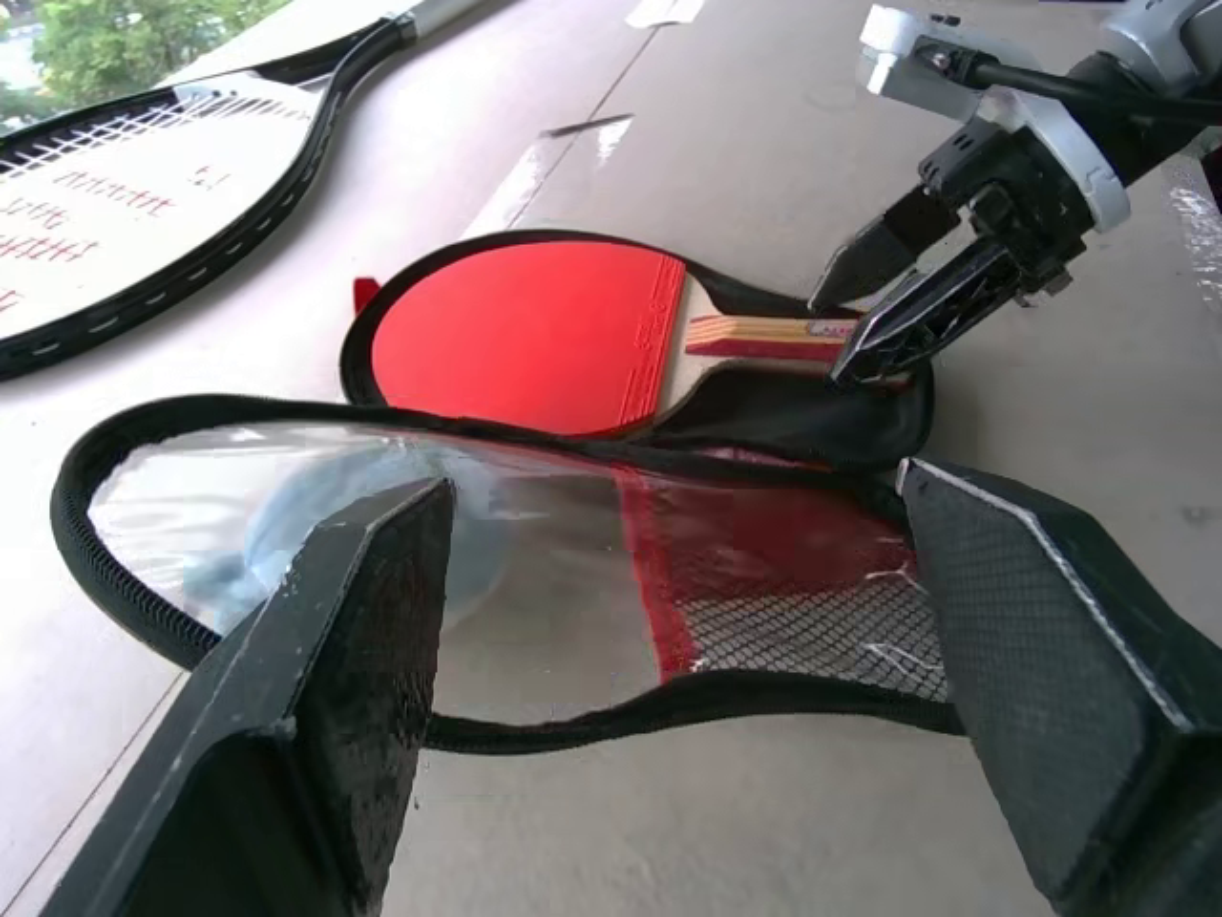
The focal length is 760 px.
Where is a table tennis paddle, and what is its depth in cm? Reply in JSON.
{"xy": [569, 335], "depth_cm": 35.0}
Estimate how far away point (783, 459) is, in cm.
28.6
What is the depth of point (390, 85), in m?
0.576
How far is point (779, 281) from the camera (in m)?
0.382
